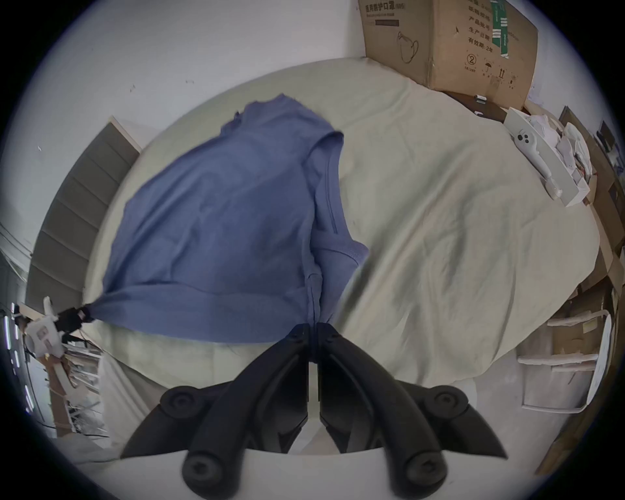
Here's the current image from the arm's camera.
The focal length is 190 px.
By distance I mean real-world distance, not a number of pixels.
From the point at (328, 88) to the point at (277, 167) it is 34.7 centimetres.
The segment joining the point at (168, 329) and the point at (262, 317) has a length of 14.8 centimetres.
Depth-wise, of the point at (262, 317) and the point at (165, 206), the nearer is the point at (262, 317).
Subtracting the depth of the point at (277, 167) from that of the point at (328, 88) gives 11.7 centimetres.
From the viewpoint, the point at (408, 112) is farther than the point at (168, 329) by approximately 8.6 centimetres.
